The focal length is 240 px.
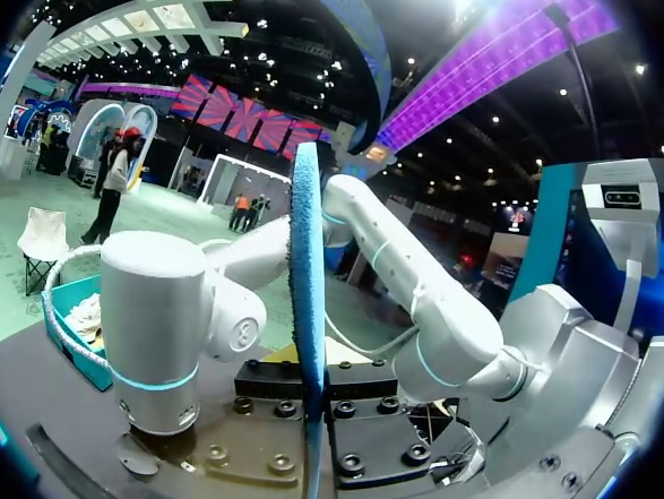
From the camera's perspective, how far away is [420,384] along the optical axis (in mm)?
319

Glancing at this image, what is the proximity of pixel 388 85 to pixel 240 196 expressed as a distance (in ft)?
16.687

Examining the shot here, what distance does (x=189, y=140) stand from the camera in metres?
6.187

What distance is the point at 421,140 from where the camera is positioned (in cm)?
574.7

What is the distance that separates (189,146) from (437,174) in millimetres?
7824

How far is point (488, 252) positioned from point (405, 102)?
399.2 cm

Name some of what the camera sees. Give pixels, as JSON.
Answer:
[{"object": "insole", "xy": [305, 298]}]

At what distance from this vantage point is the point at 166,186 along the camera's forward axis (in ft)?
20.510

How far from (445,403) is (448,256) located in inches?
184.72

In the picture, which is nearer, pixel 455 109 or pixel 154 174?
pixel 455 109

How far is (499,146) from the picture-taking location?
438.4cm

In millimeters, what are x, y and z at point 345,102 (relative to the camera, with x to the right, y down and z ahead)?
(383, -3970, 5598)

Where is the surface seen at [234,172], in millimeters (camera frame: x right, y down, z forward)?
(-2964, -2361, 6645)

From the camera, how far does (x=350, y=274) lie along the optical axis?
6338 mm

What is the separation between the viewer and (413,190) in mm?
6704

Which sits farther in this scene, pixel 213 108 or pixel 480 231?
pixel 213 108

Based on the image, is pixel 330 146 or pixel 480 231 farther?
pixel 330 146

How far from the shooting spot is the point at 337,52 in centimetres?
381.2
